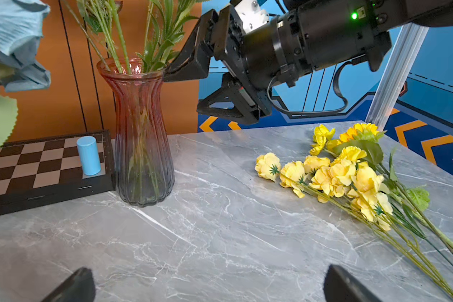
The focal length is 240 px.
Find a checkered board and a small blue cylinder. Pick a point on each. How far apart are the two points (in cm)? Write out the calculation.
Checkered board: at (30, 175), depth ≈ 40.5 cm
Small blue cylinder: at (87, 150), depth ≈ 39.4 cm
Offset in the image plane ≈ 11.0 cm
Depth offset = 40.5 − 39.4 = 1.1 cm
Straight-line distance = √(offset in the image plane² + depth offset²) = √(11.0² + 1.1²) = 11.1 cm
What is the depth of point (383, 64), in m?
0.73
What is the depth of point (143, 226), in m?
0.38
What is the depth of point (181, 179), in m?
0.48
